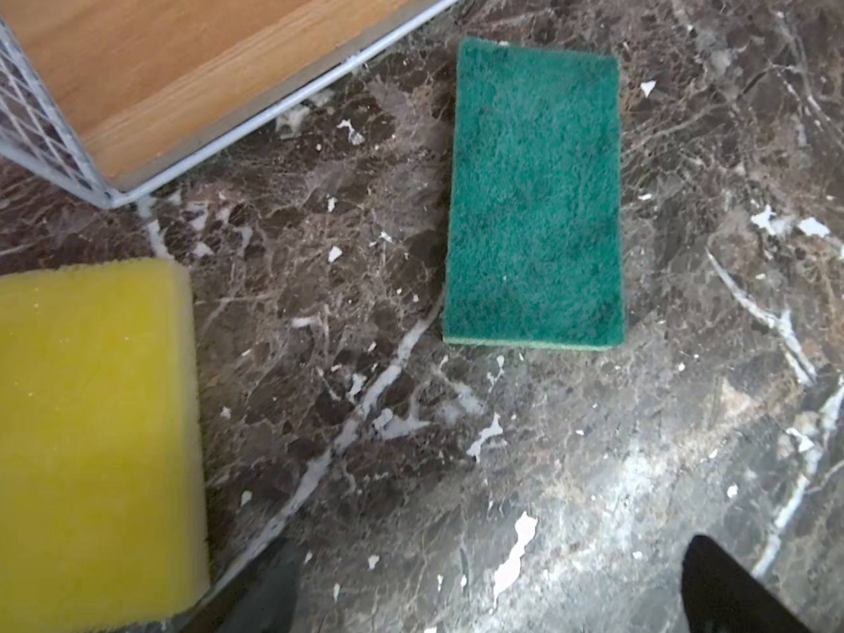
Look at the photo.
[request] From the camera's view, would pushing the yellow sponge @ (74, 467) on its right side make it slide toward the dark green sponge @ (536, 175)?
(1) yes
(2) no
[reply] (2) no
[request] If you widened the canvas to add room next to the yellow sponge @ (74, 467) on the side away from the dark green sponge @ (536, 175), which edge would you extend, left or right?
(1) right
(2) left
[reply] (2) left
[request] Turn the image a quarter turn counterclockwise. Which of the dark green sponge @ (536, 175) or the yellow sponge @ (74, 467) would then be further right?
(1) the yellow sponge
(2) the dark green sponge
[reply] (1) the yellow sponge
